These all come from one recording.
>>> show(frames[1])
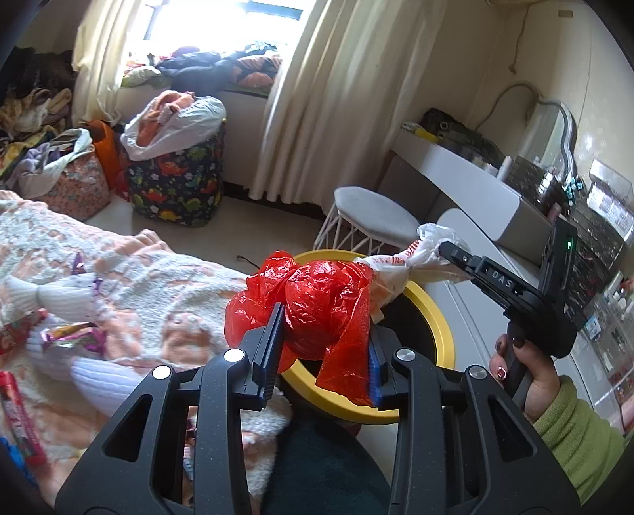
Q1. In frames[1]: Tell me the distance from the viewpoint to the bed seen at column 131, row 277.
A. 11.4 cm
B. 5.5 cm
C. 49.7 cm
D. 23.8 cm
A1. D

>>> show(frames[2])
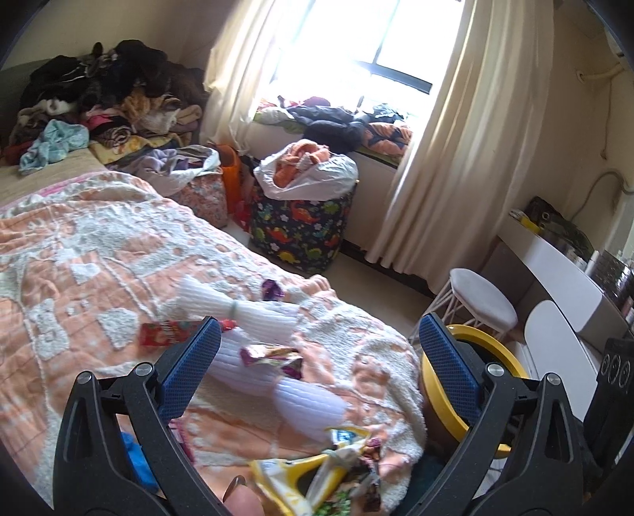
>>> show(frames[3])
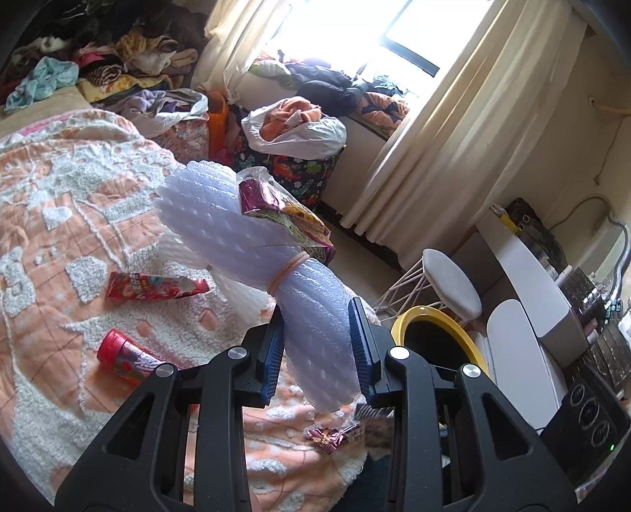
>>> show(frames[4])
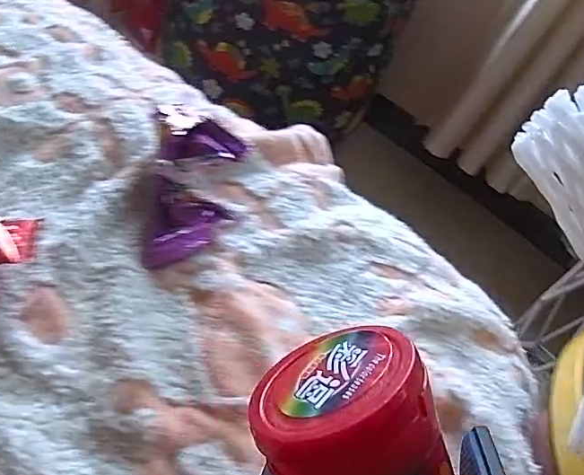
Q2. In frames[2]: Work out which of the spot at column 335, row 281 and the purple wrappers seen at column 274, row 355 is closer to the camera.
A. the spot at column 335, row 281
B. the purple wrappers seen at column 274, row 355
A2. B

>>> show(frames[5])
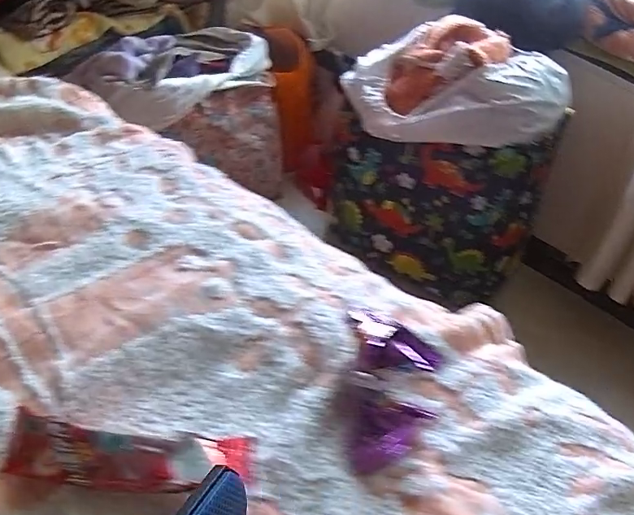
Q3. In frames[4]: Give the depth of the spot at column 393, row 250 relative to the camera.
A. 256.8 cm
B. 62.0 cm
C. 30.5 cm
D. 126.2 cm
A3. C

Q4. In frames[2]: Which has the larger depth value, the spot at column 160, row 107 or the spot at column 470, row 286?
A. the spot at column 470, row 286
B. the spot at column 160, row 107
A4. B

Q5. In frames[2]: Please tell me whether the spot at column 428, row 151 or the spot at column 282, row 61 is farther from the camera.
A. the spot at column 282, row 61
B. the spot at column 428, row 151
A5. A

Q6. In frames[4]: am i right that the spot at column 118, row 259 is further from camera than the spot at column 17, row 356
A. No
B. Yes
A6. B

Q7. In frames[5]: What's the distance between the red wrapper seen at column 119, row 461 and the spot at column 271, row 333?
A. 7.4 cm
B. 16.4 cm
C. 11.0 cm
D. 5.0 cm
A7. C

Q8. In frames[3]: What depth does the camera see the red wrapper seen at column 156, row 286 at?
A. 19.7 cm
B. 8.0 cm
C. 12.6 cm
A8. A

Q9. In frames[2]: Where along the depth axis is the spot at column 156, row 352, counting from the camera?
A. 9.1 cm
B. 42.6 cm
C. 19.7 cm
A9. C

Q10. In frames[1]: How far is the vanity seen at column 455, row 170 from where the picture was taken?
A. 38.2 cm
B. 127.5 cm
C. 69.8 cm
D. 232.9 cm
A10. C

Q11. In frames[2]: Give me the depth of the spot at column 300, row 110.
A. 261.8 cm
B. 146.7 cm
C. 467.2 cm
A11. B

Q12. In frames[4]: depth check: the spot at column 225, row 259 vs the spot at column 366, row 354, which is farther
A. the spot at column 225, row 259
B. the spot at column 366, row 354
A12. A

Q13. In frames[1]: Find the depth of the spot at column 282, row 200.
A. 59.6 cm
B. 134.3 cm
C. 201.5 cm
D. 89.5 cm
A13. B

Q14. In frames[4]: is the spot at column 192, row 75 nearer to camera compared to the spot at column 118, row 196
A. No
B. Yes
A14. A

